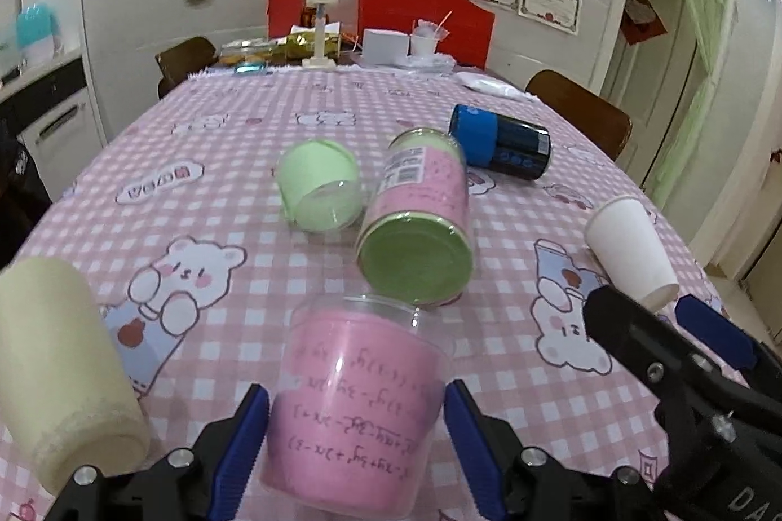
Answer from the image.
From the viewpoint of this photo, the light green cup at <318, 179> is 22 centimetres away.
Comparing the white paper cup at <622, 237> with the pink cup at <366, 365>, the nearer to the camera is the pink cup.
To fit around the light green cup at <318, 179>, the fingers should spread 6 centimetres.
